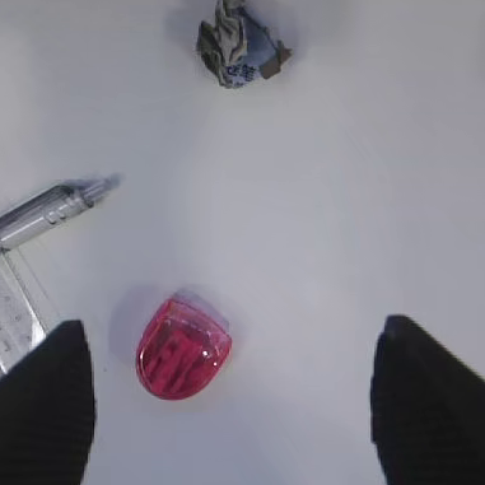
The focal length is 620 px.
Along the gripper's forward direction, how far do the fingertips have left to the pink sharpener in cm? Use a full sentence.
Looking down the gripper's axis, the fingertips are behind the pink sharpener by 12.6 cm.
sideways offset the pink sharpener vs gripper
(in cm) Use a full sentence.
With respect to the gripper tips, the lateral displacement of the pink sharpener is 1.8 cm left.
